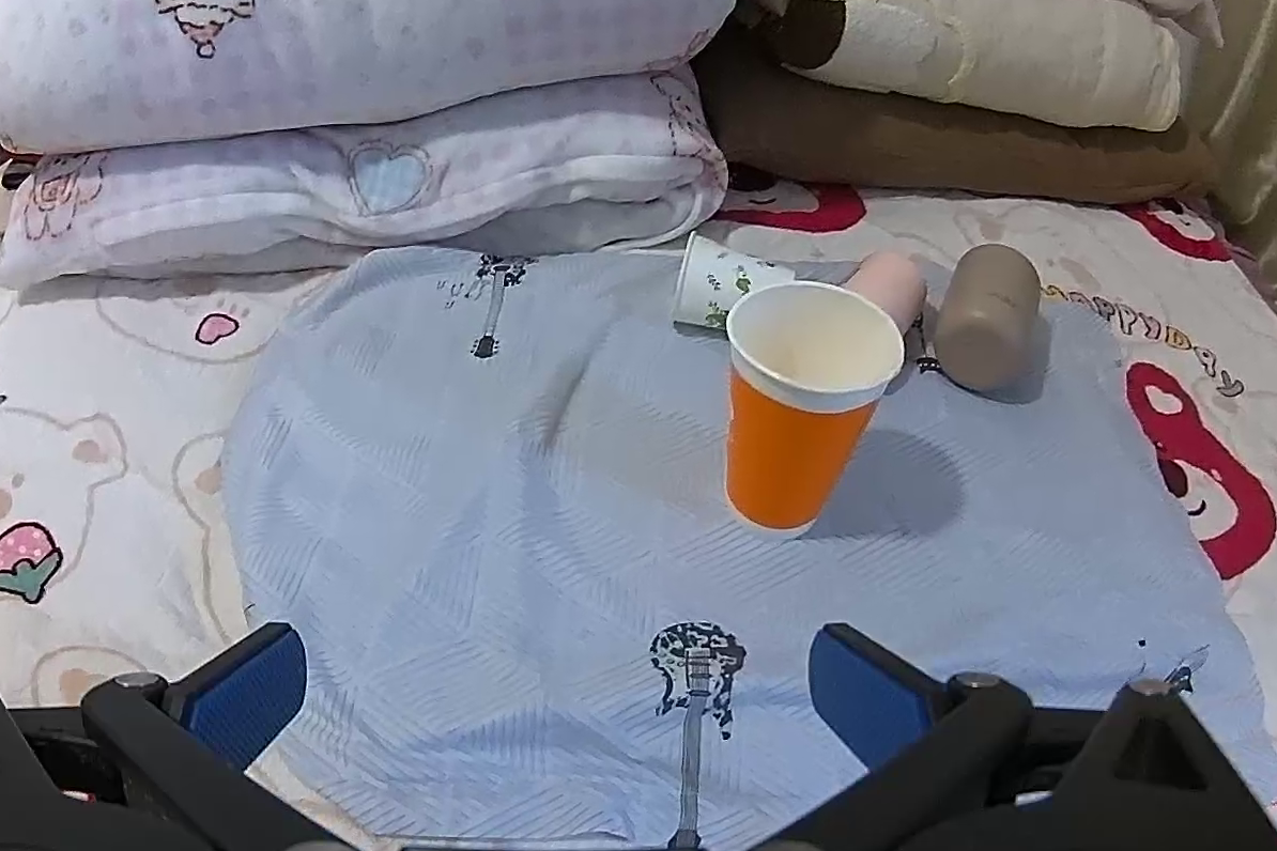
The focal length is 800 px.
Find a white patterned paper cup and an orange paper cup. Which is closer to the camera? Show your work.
White patterned paper cup: at (717, 278), depth ≈ 53.4 cm
Orange paper cup: at (802, 409), depth ≈ 36.3 cm
Compare the depths: 36.3 < 53.4
Closer to the camera: orange paper cup
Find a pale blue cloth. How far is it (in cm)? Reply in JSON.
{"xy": [497, 511], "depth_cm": 46.8}
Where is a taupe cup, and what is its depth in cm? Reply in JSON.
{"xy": [986, 313], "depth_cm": 48.6}
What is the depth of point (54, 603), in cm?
43.4
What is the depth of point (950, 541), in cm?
44.5
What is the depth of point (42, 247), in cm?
57.1
